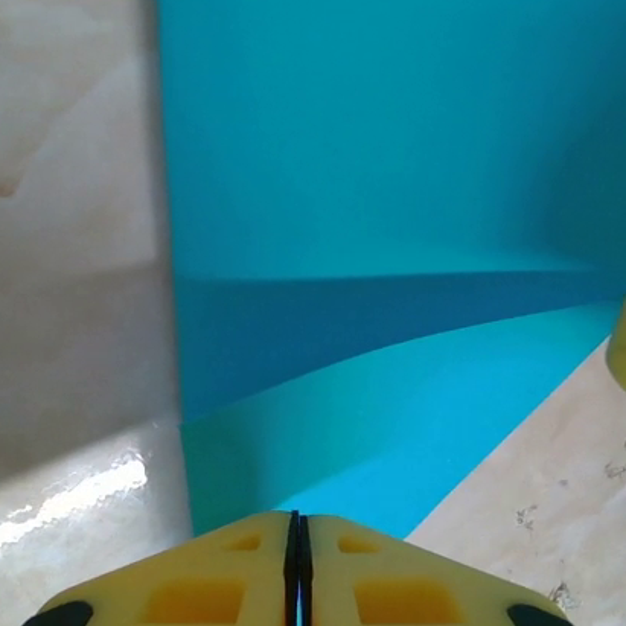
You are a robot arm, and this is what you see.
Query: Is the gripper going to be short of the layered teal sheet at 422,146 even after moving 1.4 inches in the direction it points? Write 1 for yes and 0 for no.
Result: 1
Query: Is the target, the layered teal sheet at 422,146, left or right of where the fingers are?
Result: Right
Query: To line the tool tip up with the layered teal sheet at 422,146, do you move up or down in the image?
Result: Up
